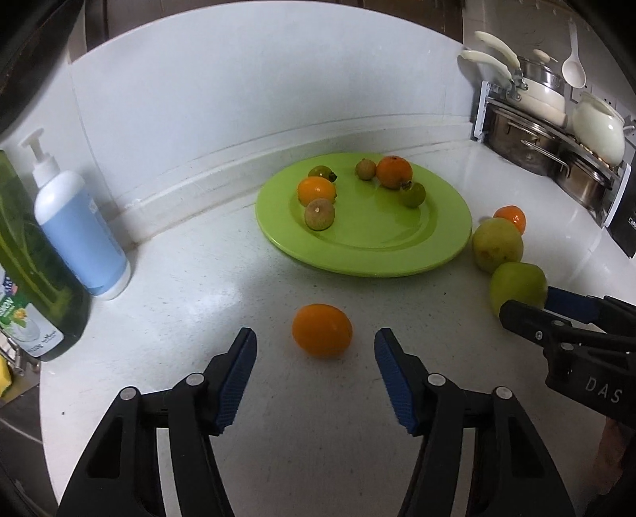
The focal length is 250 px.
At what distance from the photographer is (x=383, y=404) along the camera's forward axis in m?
0.122

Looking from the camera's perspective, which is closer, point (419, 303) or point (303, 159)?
point (419, 303)

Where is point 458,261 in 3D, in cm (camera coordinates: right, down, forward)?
(12.8, -0.8, 19.2)

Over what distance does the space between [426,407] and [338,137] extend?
329 millimetres

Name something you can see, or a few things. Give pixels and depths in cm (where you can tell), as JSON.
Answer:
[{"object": "green plate", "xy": [437, 239], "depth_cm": 19.2}, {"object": "green apple", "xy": [517, 286], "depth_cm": 12.2}, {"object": "small orange", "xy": [322, 329], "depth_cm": 13.1}, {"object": "yellow-green apple", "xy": [497, 243], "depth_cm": 15.2}, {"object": "green dish-soap bottle", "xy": [32, 271]}, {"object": "tangerine", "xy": [511, 218]}]

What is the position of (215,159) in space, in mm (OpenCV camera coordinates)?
(-117, -130, 250)

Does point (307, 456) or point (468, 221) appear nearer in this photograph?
point (307, 456)

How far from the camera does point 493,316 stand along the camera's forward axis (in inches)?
5.96

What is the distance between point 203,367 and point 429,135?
0.500 m

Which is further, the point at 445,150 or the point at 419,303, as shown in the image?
the point at 445,150

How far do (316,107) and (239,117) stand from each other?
4.05 inches

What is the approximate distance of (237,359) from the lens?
0.088 meters

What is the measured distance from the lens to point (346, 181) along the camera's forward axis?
0.280 metres

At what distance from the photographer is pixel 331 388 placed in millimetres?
132

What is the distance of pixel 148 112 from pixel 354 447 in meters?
0.332

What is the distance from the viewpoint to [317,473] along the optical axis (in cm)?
9.8

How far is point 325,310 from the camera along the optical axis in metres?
0.138

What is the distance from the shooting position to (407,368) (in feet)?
0.264
